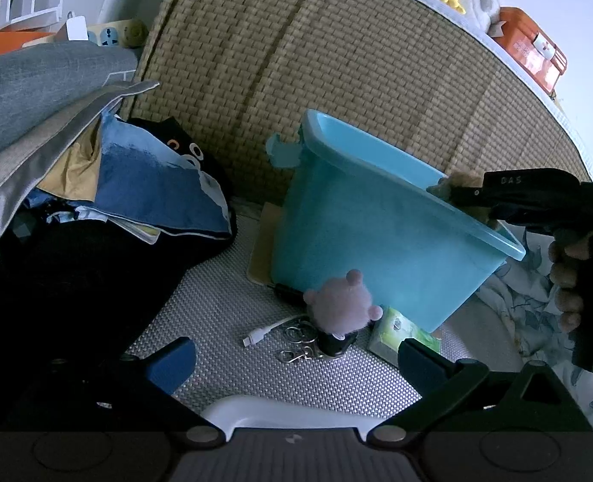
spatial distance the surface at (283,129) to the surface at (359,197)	25 cm
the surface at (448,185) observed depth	27 cm
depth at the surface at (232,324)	26 cm
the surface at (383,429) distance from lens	6 cm
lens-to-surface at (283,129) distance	45 cm
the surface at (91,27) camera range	34 cm
